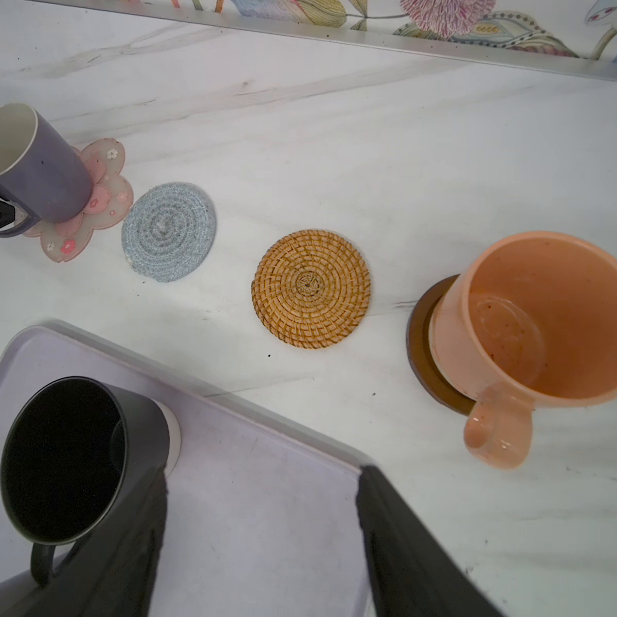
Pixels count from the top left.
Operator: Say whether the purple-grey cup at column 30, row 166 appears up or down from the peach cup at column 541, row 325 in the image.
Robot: Up.
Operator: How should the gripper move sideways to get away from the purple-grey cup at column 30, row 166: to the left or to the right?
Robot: Right.
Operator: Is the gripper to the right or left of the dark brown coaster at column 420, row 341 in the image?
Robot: Left.
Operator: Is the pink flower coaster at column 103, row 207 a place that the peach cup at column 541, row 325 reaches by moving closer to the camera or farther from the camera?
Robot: Farther.
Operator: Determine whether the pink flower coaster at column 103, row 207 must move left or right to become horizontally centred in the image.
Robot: Right.
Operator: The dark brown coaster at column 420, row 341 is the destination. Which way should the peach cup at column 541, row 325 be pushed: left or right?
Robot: Left.
